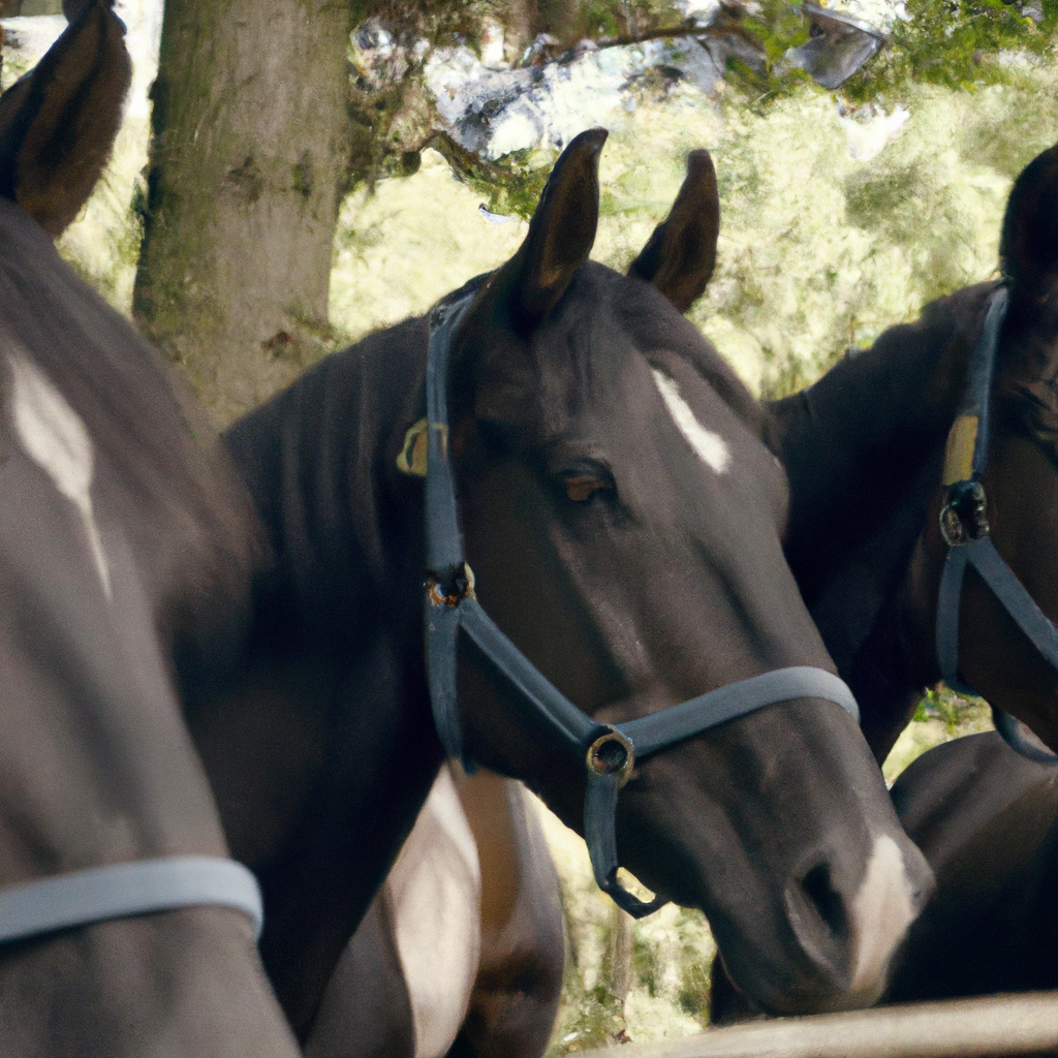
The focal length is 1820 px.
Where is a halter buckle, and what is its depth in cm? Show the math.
Pixel: (964, 515)
Edges: (958, 546), (971, 480)
Size in pixels = sqrt((971 - 958)^2 + (546 - 480)^2) = 67 px
Actual size ≈ 6.0 cm
Distance = focal length * actual size / size in pixels = 1820 * 6.0 / 67 = 163.0 cm
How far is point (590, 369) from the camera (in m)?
1.330
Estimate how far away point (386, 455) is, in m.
1.353
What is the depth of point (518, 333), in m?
1.352
